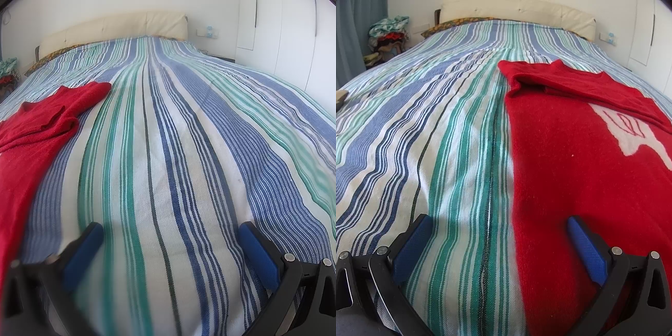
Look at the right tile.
Q1. How much distance separates the camera from the striped bedspread at (423, 155)? (in m) No need to be exact. Number only.
A1. 0.12

Q2. camera to point (592, 67) distance pls
(in m) No need to be exact. Number only.
A2. 0.40

Q3. how far away is point (511, 173) from the camera in this shot
(in m) No need to be exact. Number only.
A3. 0.11

Q4. How far away does the red knit sweater at (578, 168) sit from the point where this was shot? (in m) No need to be exact. Number only.
A4. 0.11

Q5. Can you tell if point (518, 148) is more than 0.06 m away from the camera? (Y/N)
A5. Y

